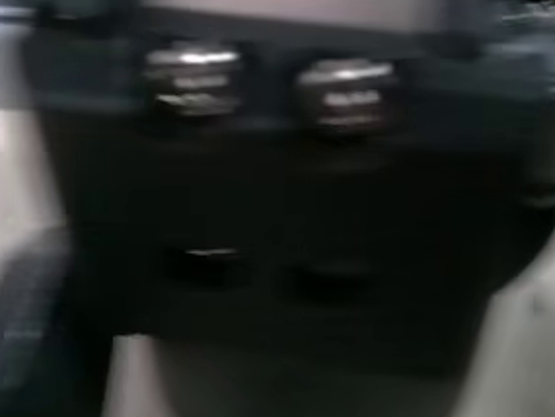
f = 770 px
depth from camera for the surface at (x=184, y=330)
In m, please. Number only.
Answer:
0.071
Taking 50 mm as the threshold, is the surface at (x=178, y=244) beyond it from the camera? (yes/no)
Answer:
Yes
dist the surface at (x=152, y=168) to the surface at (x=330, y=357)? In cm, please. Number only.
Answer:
2.5
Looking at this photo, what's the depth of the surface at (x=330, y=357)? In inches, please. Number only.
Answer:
2.8
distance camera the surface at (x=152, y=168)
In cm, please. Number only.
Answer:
5.9
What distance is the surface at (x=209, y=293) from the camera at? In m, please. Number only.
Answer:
0.067
